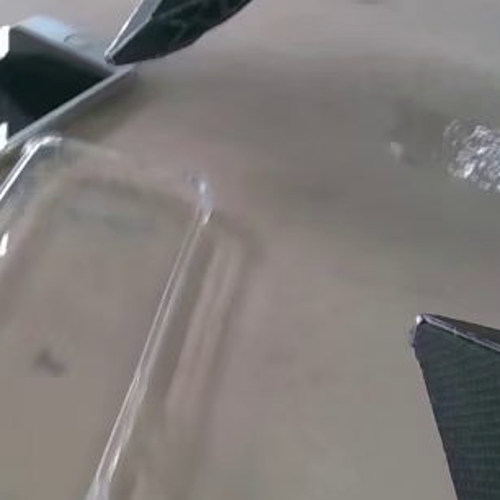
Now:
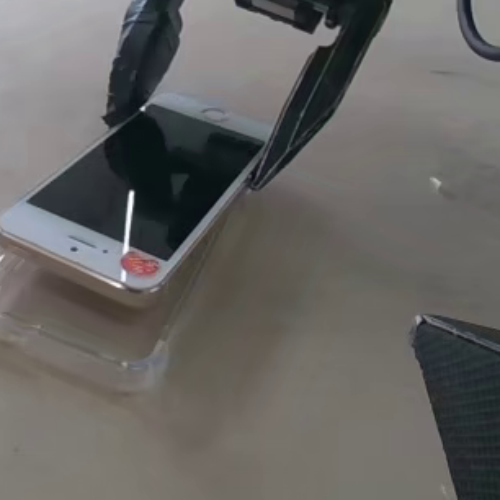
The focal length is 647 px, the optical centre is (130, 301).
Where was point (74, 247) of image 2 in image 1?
moved
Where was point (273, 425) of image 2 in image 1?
out of view
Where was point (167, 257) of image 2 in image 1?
moved
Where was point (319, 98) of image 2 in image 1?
moved
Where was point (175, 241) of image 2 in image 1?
moved
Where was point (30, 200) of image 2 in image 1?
moved
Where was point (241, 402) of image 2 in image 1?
out of view
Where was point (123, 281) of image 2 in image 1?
moved
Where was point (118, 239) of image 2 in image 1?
moved
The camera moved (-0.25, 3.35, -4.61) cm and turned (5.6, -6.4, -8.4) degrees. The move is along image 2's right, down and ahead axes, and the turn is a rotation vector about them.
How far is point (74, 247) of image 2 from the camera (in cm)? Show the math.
In image 1: it moved, so can't triangulate
Depth by eye ≈ 18.8 cm
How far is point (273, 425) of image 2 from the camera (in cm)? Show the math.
In image 1: out of view, so can't triangulate
Depth by eye ≈ 16.8 cm
